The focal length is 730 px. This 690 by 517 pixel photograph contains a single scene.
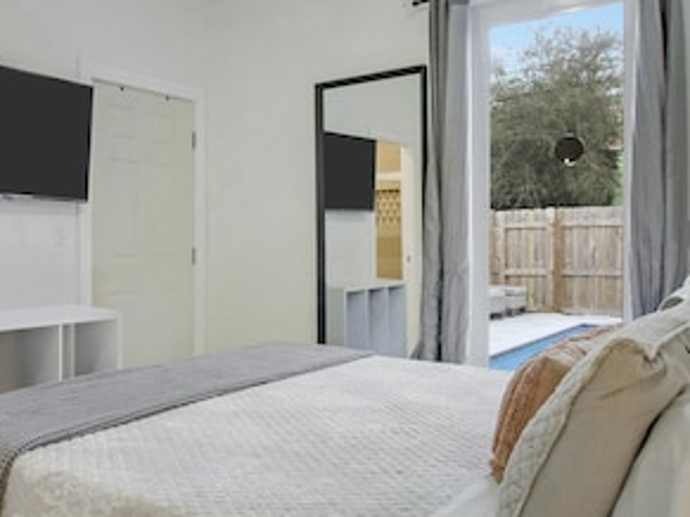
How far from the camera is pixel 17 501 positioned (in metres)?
1.49

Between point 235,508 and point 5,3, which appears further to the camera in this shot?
point 5,3

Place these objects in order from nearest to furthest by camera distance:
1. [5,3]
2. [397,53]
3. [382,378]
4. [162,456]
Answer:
[162,456] → [382,378] → [5,3] → [397,53]

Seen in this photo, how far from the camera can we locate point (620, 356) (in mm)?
1118

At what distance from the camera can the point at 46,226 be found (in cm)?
370

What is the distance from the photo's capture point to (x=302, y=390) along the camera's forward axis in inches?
92.5

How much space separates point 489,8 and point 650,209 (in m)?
1.31

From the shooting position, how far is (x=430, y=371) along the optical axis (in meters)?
2.71

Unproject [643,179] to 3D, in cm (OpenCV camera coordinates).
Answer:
(122, -34, 336)

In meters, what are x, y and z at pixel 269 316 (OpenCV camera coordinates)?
(-0.49, 0.37, 4.57)

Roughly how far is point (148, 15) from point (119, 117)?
664mm

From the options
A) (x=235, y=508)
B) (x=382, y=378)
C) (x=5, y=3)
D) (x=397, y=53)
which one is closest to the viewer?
(x=235, y=508)

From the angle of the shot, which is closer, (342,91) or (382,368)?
(382,368)

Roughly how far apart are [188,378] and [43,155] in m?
1.85

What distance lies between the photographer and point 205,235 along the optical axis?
4754 millimetres

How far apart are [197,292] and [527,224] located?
208cm

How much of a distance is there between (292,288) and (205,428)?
265 cm

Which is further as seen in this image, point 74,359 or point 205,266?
point 205,266

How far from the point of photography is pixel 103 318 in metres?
3.51

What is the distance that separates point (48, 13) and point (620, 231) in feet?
9.98

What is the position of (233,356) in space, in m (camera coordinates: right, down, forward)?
(-0.43, 0.38, 2.75)

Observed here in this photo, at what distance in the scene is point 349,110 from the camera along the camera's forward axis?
13.9 feet

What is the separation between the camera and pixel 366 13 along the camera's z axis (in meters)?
4.15
